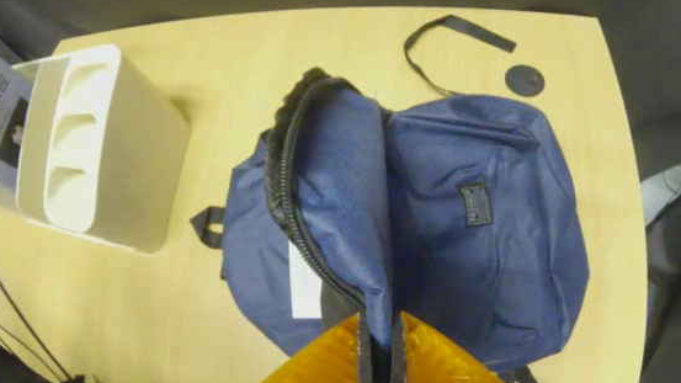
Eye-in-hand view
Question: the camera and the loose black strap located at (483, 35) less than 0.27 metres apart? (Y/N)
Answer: N

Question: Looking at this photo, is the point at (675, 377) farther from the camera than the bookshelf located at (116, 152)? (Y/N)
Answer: Y

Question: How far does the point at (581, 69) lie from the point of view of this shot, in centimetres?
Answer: 44.8 centimetres from the camera.

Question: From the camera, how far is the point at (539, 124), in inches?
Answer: I'd say 15.7 inches.

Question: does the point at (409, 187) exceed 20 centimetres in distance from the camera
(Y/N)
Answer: Y

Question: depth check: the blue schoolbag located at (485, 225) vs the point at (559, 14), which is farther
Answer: Looks like the point at (559, 14).

